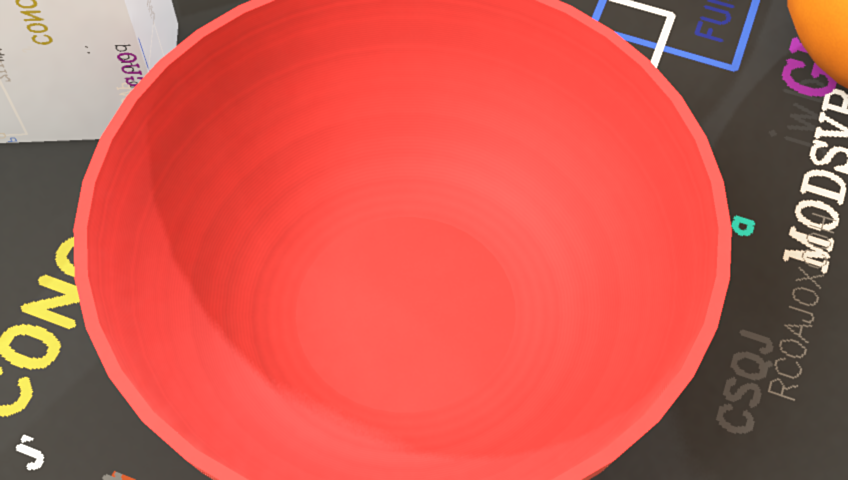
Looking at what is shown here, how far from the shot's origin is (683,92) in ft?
1.16

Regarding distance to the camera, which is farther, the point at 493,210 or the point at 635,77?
the point at 493,210

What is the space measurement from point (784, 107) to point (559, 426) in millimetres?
139

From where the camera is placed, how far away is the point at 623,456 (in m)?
0.29

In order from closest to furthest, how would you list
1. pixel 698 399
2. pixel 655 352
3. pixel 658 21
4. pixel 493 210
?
pixel 655 352, pixel 698 399, pixel 493 210, pixel 658 21

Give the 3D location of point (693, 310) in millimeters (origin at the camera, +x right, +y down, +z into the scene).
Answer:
(63, 17, 261)

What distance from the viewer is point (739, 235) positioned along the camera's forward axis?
324 millimetres

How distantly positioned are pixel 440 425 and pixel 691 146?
95 mm

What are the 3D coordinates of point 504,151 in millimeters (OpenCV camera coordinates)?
(23, -26, 321)

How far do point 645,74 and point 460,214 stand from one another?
7.0 cm

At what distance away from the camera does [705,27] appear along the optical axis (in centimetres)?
36.6

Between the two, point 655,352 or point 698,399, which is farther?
point 698,399

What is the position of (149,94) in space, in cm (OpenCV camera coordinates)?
(-6.9, -3.7, 28.1)

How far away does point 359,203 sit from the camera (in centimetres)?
32.4

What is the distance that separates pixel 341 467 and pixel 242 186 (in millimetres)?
86

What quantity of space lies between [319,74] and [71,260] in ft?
0.29

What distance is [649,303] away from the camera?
28.2 centimetres

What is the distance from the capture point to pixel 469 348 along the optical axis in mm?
301

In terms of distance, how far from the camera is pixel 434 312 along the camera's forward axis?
0.31 metres

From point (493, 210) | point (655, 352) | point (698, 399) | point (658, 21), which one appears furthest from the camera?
point (658, 21)

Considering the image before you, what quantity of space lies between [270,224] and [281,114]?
0.103ft

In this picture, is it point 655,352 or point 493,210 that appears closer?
point 655,352

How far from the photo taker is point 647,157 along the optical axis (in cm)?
29.2
